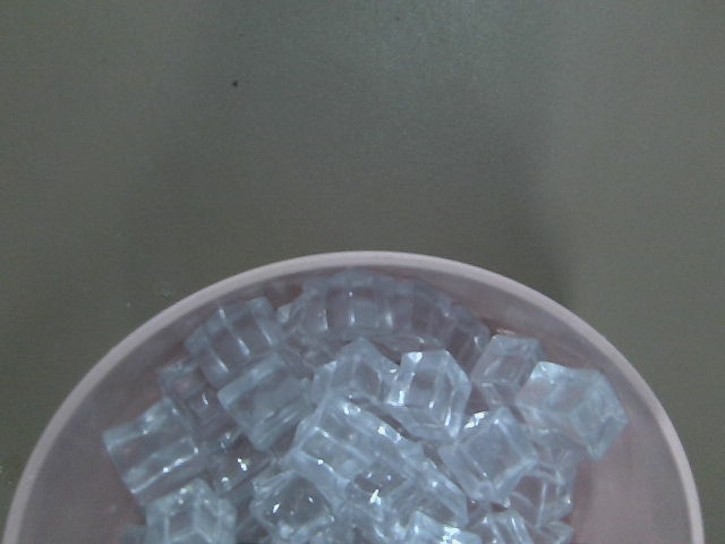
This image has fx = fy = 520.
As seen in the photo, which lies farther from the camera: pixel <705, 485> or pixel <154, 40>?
Pixel <705, 485>
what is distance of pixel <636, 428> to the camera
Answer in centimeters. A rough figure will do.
Approximately 16 cm
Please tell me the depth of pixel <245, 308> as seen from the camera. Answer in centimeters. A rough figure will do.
Approximately 18 cm
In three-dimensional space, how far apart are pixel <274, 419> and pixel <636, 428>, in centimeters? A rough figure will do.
Approximately 12 cm
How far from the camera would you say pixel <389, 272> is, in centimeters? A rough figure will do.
Approximately 16 cm
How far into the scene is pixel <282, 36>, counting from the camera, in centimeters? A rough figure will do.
Approximately 22 cm
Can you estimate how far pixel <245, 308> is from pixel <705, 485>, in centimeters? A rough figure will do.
Approximately 25 cm
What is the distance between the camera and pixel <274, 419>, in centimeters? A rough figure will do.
Approximately 18 cm
